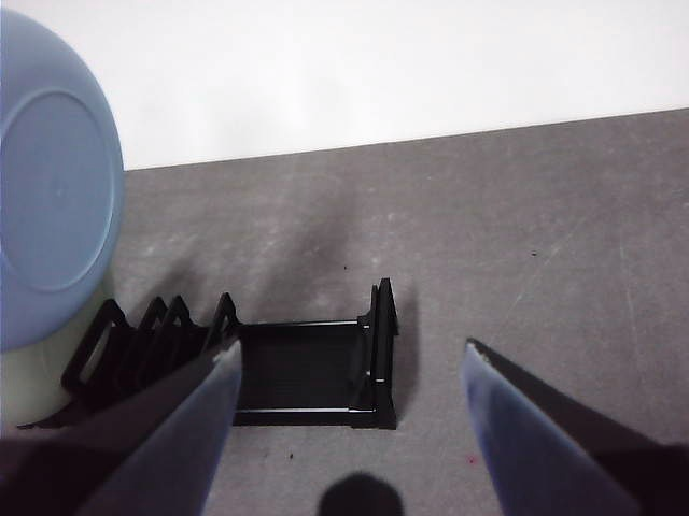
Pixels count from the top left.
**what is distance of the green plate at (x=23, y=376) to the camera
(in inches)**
16.1 inches

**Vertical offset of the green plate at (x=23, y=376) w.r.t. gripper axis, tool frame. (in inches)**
6.7 inches down

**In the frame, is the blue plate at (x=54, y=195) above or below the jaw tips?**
above

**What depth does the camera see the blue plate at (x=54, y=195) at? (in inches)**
12.0 inches

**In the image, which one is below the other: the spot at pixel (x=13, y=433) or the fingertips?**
the spot at pixel (x=13, y=433)

